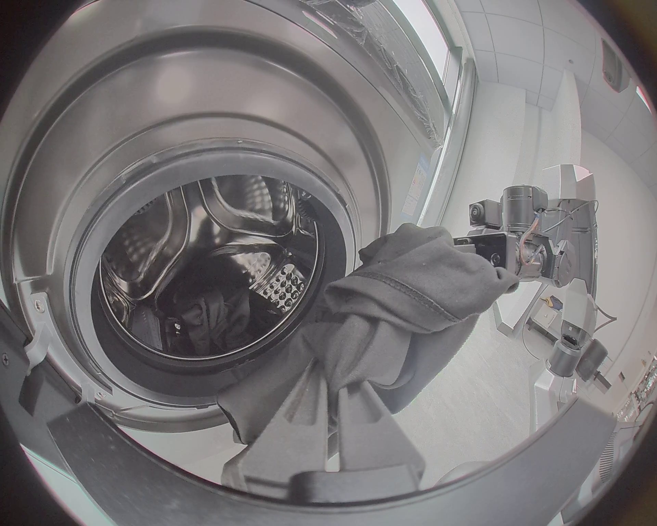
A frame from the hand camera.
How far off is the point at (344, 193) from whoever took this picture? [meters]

0.181 m

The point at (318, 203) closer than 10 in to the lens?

yes

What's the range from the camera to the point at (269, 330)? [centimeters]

32.1 cm

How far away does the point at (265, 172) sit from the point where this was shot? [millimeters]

111 mm

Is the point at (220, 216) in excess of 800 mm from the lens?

no

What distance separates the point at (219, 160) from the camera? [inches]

3.4 in

